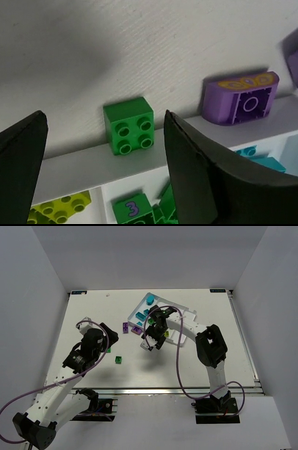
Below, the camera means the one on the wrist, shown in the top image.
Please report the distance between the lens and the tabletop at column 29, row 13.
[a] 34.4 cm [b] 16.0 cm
[b]

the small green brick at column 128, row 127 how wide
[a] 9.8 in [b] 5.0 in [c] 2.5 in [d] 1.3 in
[d]

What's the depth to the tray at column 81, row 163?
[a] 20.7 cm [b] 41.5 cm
[a]

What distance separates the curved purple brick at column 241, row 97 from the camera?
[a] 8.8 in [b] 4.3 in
[a]

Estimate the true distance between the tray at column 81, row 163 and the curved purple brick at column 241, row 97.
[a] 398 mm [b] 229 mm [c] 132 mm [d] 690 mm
[c]

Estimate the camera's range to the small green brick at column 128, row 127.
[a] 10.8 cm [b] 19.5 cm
[b]

